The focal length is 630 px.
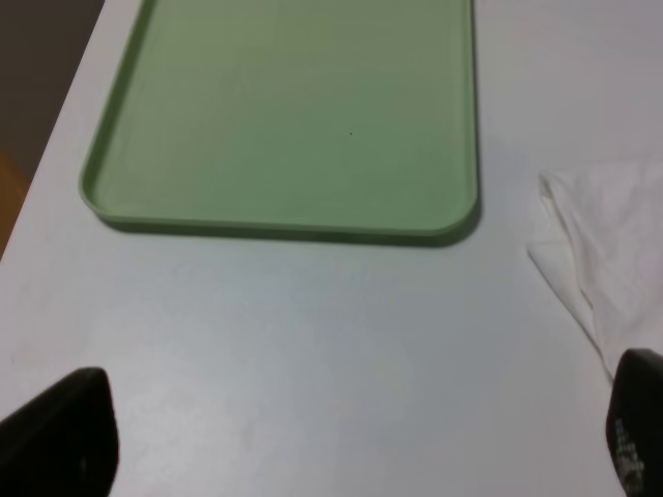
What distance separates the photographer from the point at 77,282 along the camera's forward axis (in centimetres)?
37.6

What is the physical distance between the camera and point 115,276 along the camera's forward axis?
0.376 meters

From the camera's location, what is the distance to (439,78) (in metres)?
0.455

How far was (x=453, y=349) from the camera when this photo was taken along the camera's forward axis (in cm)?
33.5

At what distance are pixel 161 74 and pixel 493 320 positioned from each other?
0.303m

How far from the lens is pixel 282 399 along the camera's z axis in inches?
12.74

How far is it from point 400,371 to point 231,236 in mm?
135

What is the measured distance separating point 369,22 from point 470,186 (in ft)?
0.578

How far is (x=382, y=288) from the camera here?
0.360m

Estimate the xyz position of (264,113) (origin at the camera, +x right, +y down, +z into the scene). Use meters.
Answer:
(-0.046, -0.092, 0.444)

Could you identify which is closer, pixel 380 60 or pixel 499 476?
pixel 499 476

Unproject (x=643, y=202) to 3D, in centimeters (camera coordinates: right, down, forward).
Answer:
(18.7, -2.5, 37.8)

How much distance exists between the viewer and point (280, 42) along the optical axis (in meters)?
0.482

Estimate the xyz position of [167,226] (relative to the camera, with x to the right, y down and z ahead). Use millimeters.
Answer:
(-102, -11, 397)

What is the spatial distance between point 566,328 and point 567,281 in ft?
0.097

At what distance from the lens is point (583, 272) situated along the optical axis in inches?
13.93

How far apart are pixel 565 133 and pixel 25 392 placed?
14.23 inches

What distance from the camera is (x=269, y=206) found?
398mm

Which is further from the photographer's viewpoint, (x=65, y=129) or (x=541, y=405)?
(x=65, y=129)

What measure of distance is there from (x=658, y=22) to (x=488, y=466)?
0.380 meters
